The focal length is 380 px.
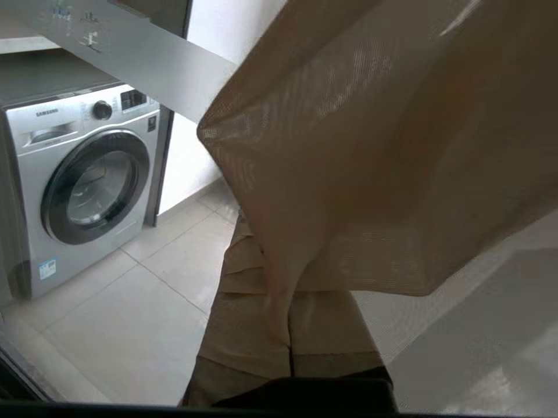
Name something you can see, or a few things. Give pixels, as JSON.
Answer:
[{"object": "beige curtain", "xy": [393, 146]}]

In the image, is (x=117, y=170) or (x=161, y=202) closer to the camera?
(x=117, y=170)

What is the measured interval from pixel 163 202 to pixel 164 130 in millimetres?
451

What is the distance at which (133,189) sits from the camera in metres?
1.48

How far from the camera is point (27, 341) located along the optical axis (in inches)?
49.42

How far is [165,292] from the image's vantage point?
160.1cm

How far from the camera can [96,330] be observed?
4.500 feet

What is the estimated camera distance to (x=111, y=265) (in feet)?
5.29

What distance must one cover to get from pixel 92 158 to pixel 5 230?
1.124ft

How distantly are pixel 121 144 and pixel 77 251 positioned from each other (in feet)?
1.55

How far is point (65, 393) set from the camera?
117.1 centimetres

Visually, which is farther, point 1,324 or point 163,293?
point 163,293

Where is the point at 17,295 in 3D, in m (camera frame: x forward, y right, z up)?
(1.300, -0.965, -0.320)

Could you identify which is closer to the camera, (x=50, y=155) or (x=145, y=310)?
(x=50, y=155)

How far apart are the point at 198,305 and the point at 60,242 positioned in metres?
0.62

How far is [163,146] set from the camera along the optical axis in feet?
4.98

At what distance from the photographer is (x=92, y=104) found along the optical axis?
3.647 feet

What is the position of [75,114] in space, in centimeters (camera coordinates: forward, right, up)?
(107.5, -60.9, 28.6)
